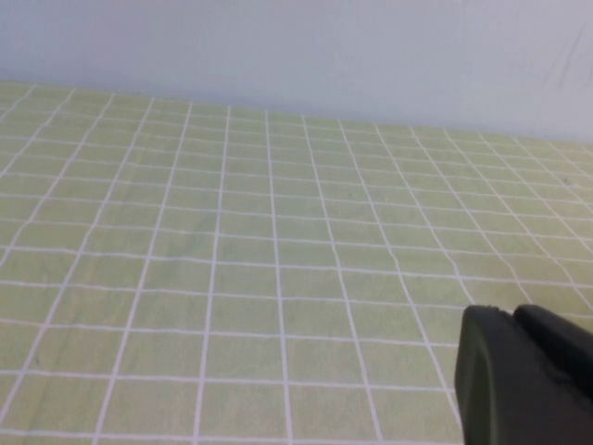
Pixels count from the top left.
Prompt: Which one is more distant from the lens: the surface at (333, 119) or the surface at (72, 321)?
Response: surface at (333, 119)

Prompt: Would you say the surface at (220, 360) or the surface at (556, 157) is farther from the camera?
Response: surface at (556, 157)

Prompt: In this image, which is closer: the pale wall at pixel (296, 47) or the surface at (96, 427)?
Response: surface at (96, 427)

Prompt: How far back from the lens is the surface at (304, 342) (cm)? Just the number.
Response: 39

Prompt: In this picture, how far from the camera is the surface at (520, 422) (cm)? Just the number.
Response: 7

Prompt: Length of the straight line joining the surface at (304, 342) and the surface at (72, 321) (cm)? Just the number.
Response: 16

